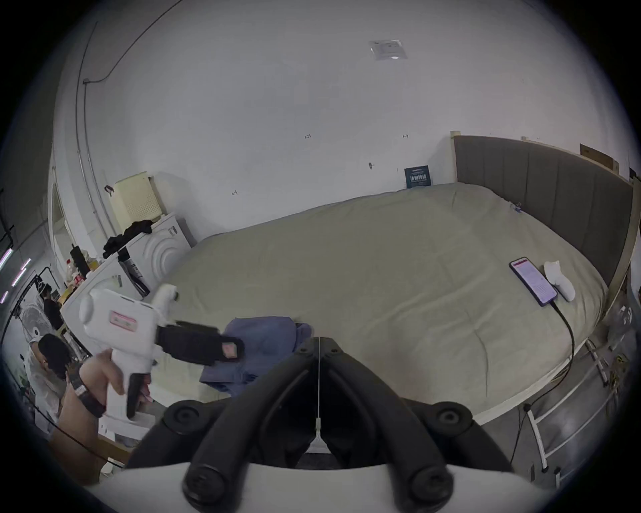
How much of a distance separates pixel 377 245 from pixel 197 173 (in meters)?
1.436

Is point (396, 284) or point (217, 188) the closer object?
point (396, 284)

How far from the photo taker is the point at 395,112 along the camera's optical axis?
0.893 meters

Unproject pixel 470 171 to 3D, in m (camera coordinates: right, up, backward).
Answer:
(0.852, 0.486, -0.787)

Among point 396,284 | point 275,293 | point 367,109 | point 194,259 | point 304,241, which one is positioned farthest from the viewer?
point 194,259

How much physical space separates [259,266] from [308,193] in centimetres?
72.2

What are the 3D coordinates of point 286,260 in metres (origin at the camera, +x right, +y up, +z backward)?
(-0.126, -0.011, -0.697)

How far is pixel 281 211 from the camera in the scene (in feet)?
4.329

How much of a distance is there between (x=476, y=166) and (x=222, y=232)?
1844 millimetres

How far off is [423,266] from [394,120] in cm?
100.7

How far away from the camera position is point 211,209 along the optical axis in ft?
4.457

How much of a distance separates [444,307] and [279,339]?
0.346 meters

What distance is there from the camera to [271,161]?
114.0 centimetres

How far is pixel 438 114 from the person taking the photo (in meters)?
0.842

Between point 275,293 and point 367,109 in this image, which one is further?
point 367,109

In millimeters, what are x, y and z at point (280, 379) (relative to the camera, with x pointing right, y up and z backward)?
(-16, -50, -65)

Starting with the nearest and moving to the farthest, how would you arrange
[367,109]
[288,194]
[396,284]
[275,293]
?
[396,284], [275,293], [367,109], [288,194]

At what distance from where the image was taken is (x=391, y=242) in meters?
0.597

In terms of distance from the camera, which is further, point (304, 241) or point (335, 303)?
point (304, 241)

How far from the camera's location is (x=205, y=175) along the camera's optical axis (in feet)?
3.963

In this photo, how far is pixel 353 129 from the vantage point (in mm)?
990

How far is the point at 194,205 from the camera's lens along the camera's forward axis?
4.413ft

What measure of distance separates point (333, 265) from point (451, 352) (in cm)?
40.8
